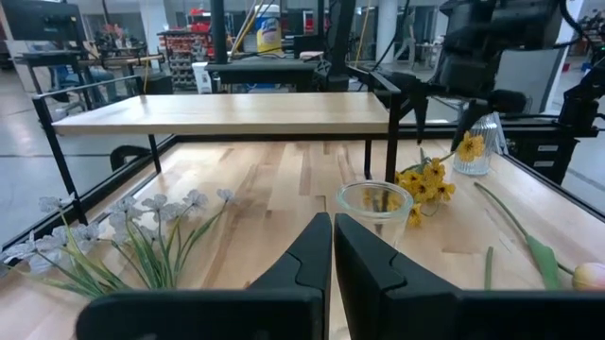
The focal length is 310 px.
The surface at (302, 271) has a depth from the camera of 65 mm.
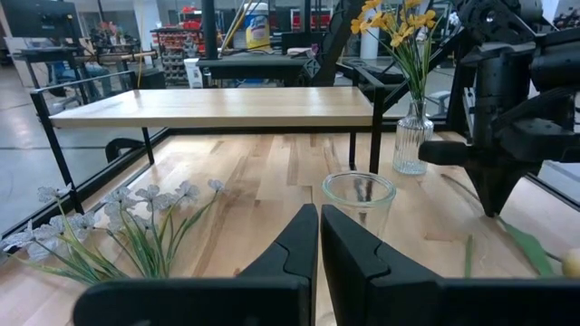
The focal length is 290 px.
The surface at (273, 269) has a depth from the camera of 61 mm.
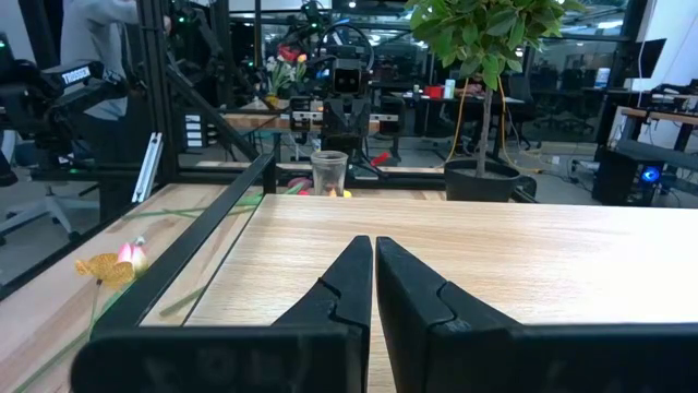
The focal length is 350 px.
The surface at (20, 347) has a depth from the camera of 314 mm.
